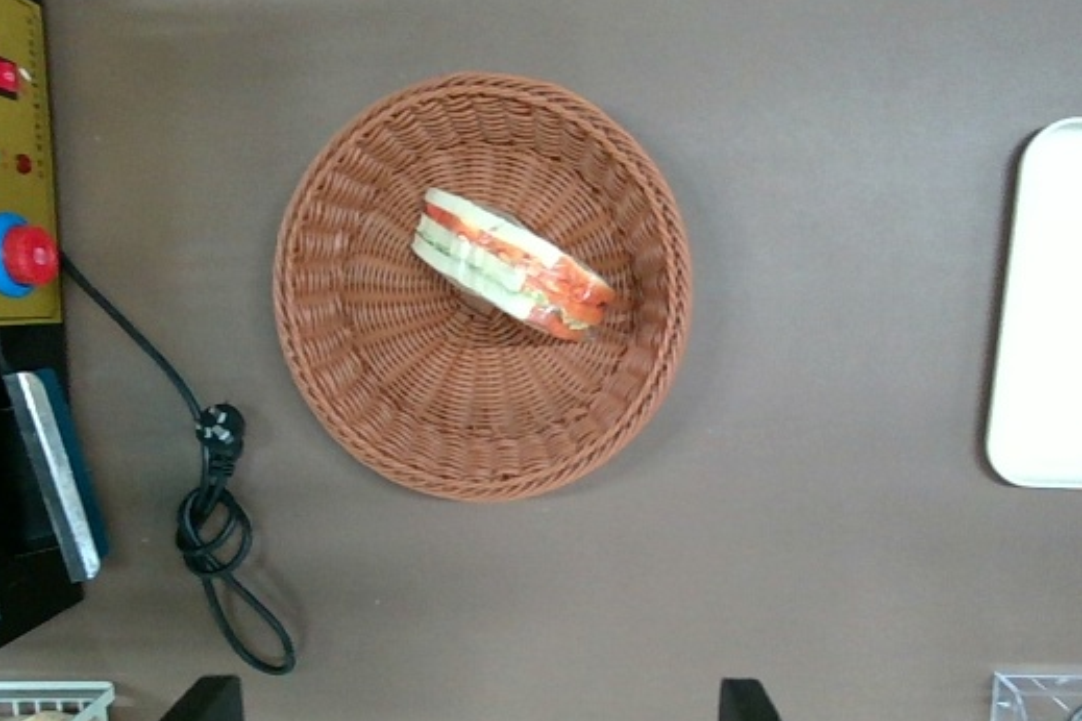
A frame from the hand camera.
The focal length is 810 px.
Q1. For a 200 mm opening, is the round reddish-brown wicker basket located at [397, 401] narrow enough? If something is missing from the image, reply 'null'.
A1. No.

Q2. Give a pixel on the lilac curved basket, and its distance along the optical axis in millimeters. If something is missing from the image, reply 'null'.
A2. null

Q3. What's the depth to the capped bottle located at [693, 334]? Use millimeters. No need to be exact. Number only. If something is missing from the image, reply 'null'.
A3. null

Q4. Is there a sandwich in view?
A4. Yes.

